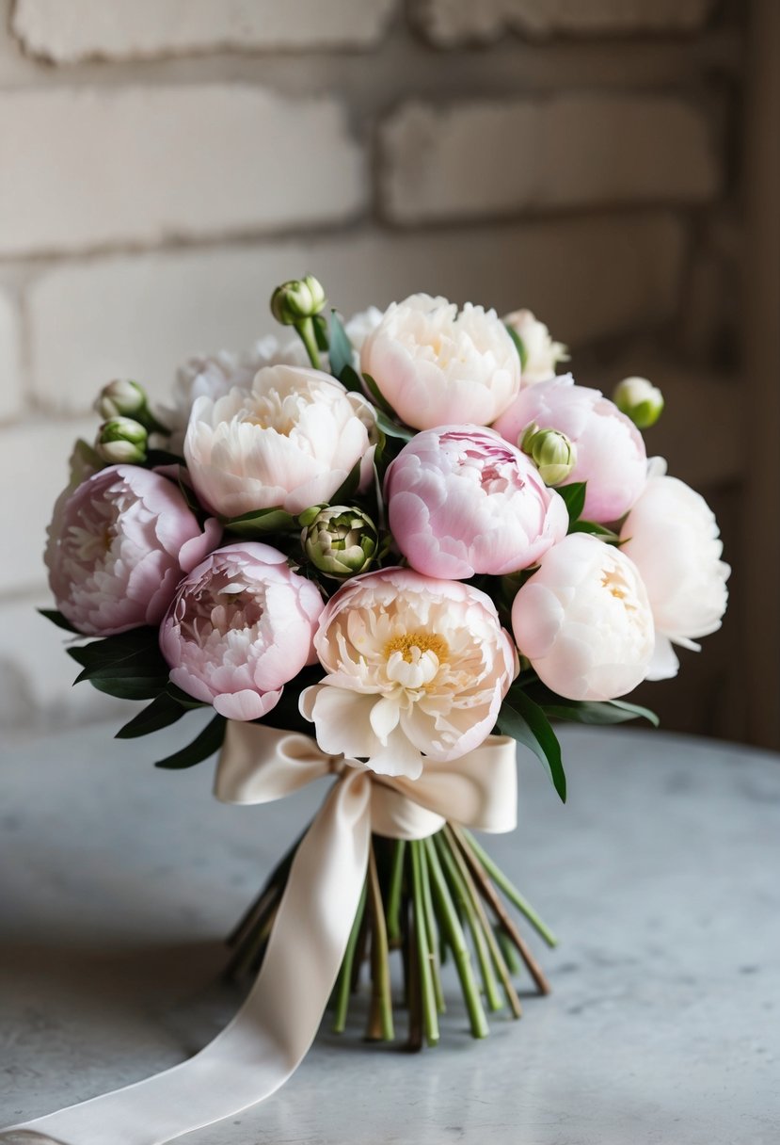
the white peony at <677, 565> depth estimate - 98.1 centimeters
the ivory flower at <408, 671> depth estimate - 89.8 centimeters
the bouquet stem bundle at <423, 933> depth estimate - 104.2 centimeters
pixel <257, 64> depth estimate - 142.3 centimeters
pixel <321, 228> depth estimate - 149.0 centimeters
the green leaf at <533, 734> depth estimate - 95.4 centimeters
